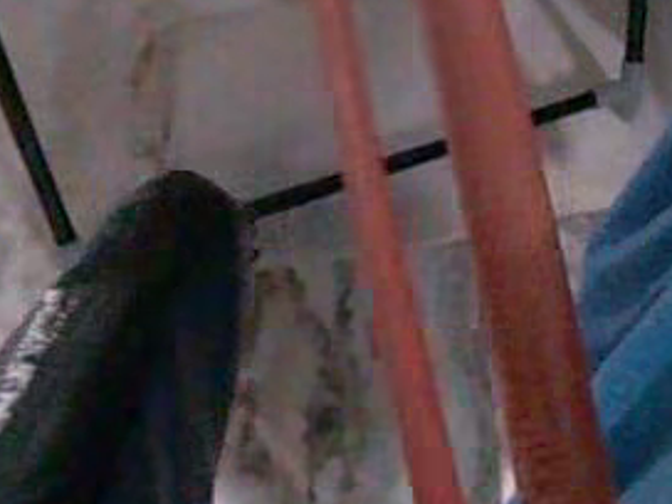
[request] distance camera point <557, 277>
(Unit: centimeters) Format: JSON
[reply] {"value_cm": 9.8}
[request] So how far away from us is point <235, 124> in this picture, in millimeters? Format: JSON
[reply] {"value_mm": 971}
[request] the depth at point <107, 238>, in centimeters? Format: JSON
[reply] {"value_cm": 8.4}
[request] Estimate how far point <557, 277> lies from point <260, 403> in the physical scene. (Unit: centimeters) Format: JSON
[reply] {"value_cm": 76.5}
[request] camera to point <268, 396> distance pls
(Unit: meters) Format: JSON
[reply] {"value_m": 0.851}
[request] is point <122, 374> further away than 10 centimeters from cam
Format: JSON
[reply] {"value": false}
